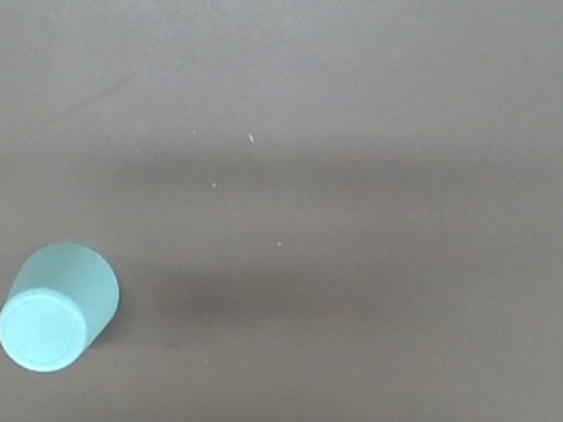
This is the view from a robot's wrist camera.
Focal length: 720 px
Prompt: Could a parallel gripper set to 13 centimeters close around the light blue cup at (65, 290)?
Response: Yes.

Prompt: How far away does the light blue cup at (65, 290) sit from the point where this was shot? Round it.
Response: The camera is 18 inches from the light blue cup at (65, 290).

